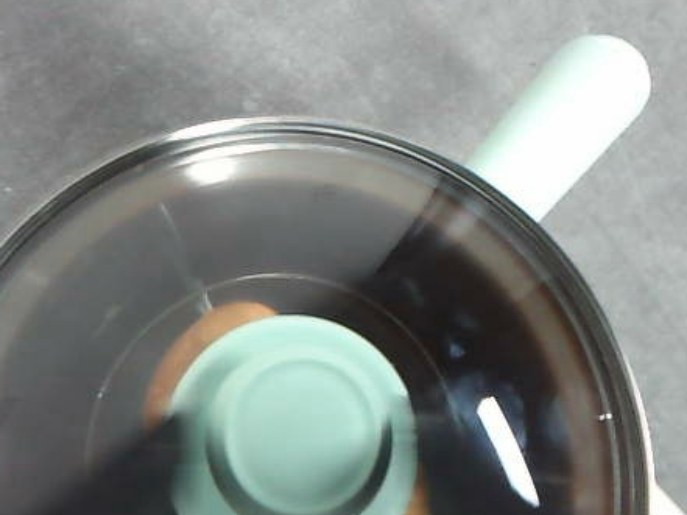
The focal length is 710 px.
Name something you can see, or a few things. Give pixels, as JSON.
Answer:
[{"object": "potato", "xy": [197, 347]}]

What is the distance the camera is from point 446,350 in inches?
6.96

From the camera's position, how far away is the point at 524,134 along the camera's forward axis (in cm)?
21.1

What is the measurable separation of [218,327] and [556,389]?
8.4cm

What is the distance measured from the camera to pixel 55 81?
0.330 meters

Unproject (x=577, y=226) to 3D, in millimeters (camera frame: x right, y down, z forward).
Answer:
(109, -15, 338)

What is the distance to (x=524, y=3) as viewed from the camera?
0.373 metres

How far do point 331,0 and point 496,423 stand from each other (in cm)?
25.9

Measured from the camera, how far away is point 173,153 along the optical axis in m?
0.167

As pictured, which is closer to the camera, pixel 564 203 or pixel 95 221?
pixel 95 221

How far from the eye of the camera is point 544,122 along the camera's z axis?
211 mm

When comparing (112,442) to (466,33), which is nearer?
(112,442)

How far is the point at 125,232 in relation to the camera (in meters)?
0.172

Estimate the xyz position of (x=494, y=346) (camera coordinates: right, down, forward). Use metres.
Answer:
(0.036, 0.021, 0.173)

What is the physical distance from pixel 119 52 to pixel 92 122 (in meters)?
0.039

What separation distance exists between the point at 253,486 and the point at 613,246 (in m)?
0.273

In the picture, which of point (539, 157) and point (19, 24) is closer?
point (539, 157)

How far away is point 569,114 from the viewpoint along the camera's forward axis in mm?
213
